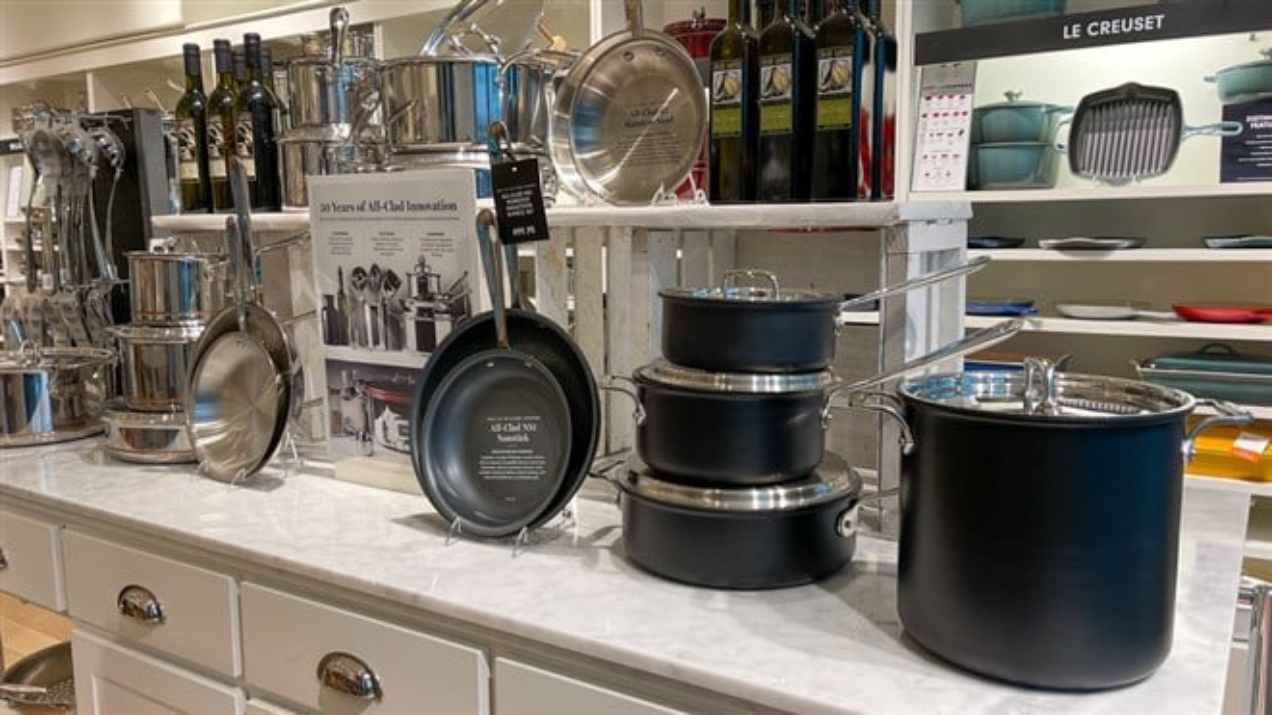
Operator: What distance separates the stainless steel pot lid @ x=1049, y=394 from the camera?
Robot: 134cm
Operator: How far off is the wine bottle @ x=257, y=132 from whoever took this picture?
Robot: 217cm
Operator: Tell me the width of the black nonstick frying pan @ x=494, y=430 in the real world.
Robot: 19cm
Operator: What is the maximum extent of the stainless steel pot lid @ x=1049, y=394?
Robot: 29cm
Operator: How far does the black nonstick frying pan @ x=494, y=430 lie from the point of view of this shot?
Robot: 169cm
